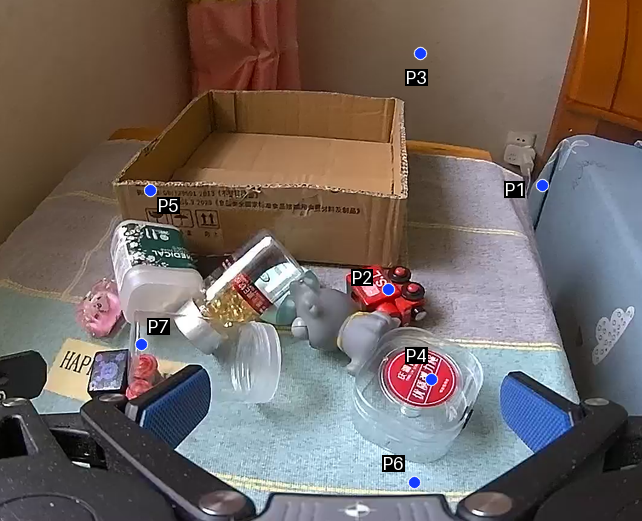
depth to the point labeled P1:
41.1 inches
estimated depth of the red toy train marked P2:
13.5 inches
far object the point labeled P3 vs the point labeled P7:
The point labeled P3
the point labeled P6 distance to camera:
9.9 inches
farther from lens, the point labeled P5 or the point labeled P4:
The point labeled P5
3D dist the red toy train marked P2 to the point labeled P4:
3.7 inches
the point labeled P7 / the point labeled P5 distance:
5.0 inches
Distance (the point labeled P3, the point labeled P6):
44.1 inches
